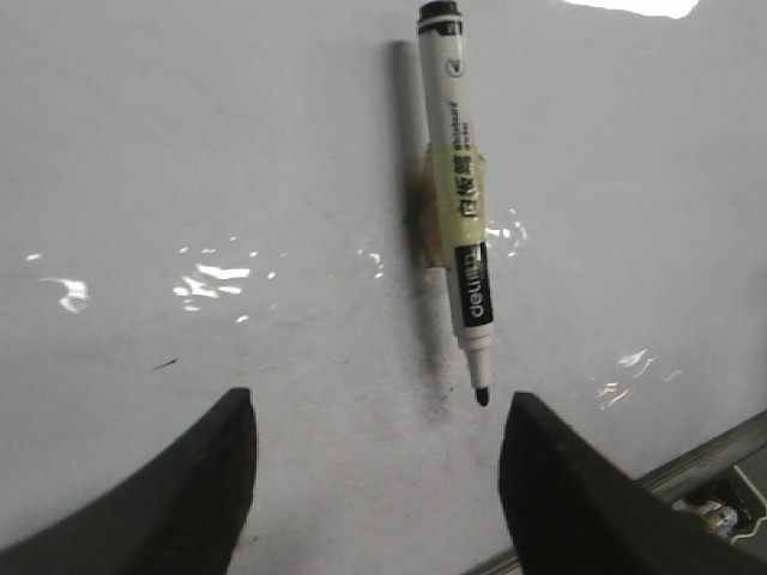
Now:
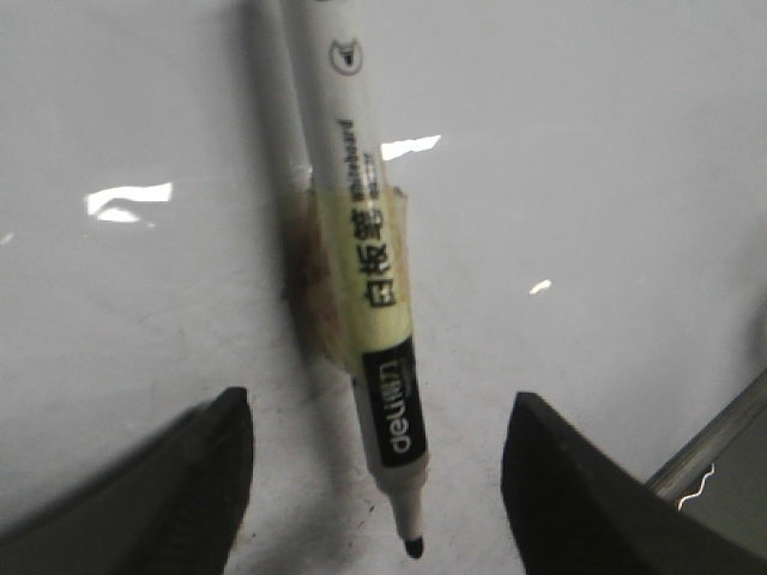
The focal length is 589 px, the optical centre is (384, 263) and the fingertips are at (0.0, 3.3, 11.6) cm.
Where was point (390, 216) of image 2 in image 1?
[475, 165]
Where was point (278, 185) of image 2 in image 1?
[407, 151]
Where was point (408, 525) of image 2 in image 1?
[479, 376]
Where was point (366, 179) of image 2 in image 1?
[463, 137]
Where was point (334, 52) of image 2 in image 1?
[449, 64]
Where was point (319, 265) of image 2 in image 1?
[429, 196]
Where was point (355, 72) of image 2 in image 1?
[460, 75]
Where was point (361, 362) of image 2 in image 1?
[453, 253]
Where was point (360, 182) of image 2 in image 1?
[459, 139]
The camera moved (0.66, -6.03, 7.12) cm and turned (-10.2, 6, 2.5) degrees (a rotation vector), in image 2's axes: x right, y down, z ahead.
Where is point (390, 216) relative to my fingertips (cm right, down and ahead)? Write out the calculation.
Match in image 1: (475, 165)
Lens distortion: small
Without the rotation = (475, 165) rotated by (10.2, -6, -2.5) degrees = (408, 52)
Shift in y = 52 - 216 = -164 px
Pixels from centre = 52 - 263 = -211 px
Depth = (focal length · move down - pixels from centre · move ahead) / shift = (589 · (-6.03) - (-211) · 7.12) / (-164) = (-3551.67 - (-1502.32)) / (-164) = -2049.35 / (-164) = 12.5 cm
Right of the camera = (x - centre x) · depth / focal length = (390 - 384) · 12.5 / 589 = 0.1 cm
Down from the camera = (y - centre y) · depth / focal length = (216 - 263) · 12.5 / 589 = -1.0 cm
From the fingertips = (right, down, depth) - fingertips = (0.1, -1.0, 12.5) - (0.0, 3.3, 11.6) = (0.1, -4.3, 0.9) cm
Between the fingers? no
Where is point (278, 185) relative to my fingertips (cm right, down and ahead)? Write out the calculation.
Match in image 1: (407, 151)
Lens distortion: small
Without the rotation = (407, 151) rotated by (10.2, -6, -2.5) degrees = (337, 37)
Shift in y = 37 - 185 = -148 px
Pixels from centre = 37 - 263 = -226 px
Depth = (focal length · move down - pixels from centre · move ahead) / shift = (589 · (-6.03) - (-226) · 7.12) / (-148) = (-3551.67 - (-1609.12)) / (-148) = -1942.55 / (-148) = 13.1 cm
Right of the camera = (x - centre x) · depth / focal length = (278 - 384) · 13.1 / 589 = -2.4 cm
Down from the camera = (y - centre y) · depth / focal length = (185 - 263) · 13.1 / 589 = -1.7 cm
From the fingertips = (right, down, depth) - fingertips = (-2.4, -1.7, 13.1) - (0.0, 3.3, 11.6) = (-2.4, -5.0, 1.5) cm
Between the fingers? no
